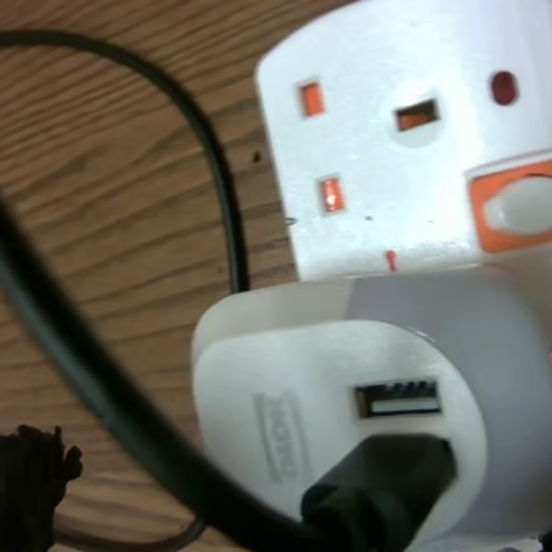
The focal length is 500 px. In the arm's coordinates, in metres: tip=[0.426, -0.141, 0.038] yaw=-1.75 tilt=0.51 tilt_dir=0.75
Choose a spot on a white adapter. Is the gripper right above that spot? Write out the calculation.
White adapter: pixel (338, 361)
Where the gripper would land: (307, 456)
Gap right in the picture: about 0.009 m
Gap up in the picture: about 0.023 m
Picture right, in the arm's axes = (cos(yaw), sin(yaw)) = (cos(-1.75), sin(-1.75)) = (-0.178, -0.984)
Picture up, in the arm's axes = (-sin(yaw), cos(yaw)) = (0.984, -0.178)
Move = gap right * picture right + gap up * picture up = 0.009 * (-0.178, -0.984) + 0.023 * (0.984, -0.178) = (0.021, -0.013) m
Target = tip + move = (0.426, -0.141) + (0.021, -0.013) = (0.447, -0.154) m
Distance to move = sqrt(0.021^2 + (-0.013)^2) = 0.025 m
Lined up (within 0.02 m)? 0.025 >= 0.02, so no
